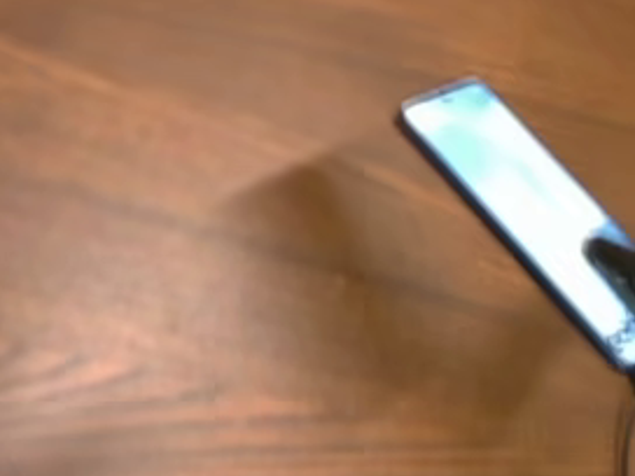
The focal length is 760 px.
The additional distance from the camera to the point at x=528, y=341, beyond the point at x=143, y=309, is 3.9in.
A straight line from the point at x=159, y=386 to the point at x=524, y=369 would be 10.0in long.
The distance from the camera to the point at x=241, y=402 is 17.8in.
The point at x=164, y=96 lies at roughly 18.2in from the camera.
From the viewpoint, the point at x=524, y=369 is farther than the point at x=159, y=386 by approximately 3.8in.
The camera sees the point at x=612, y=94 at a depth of 23.8in.
